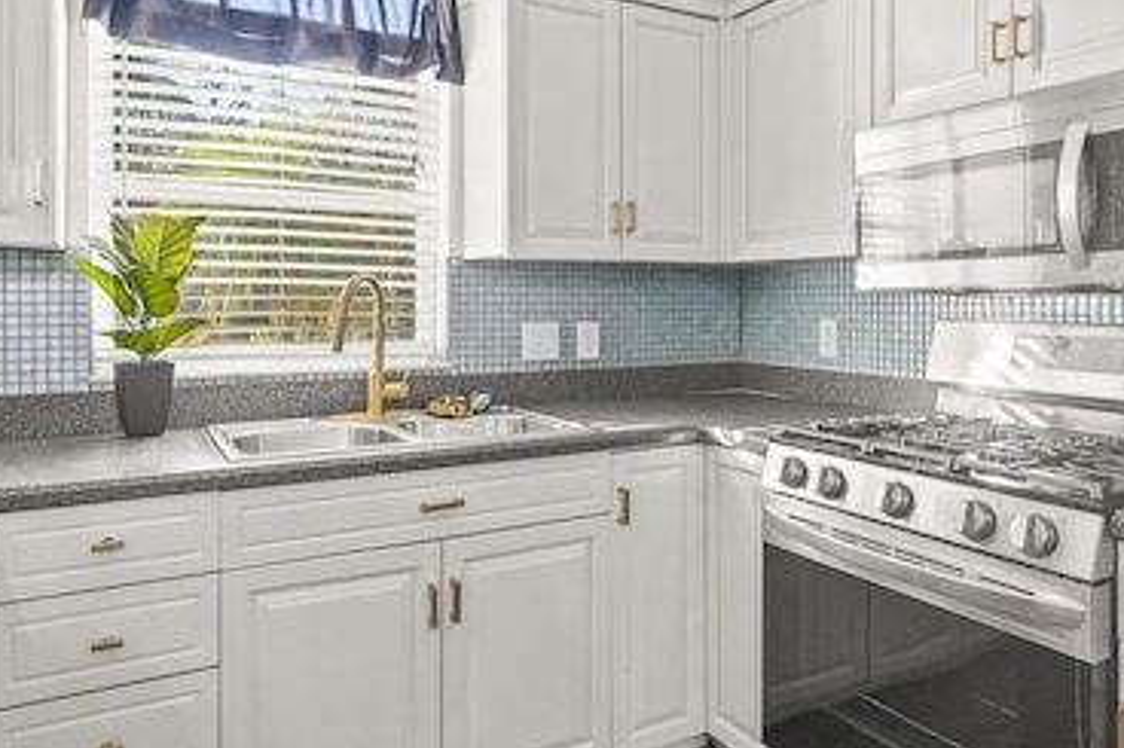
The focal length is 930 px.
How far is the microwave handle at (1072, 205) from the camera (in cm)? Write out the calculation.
Opposite edges: (1072, 123), (1071, 269)
Real span ≈ 29.1 cm
Apparent span = √((1072 − 1071)² + (269 − 123)²) = 146 px
Distance from the camera = focal length × real span / apparent span = 930 × 29.1 / 146 = 185.4 cm
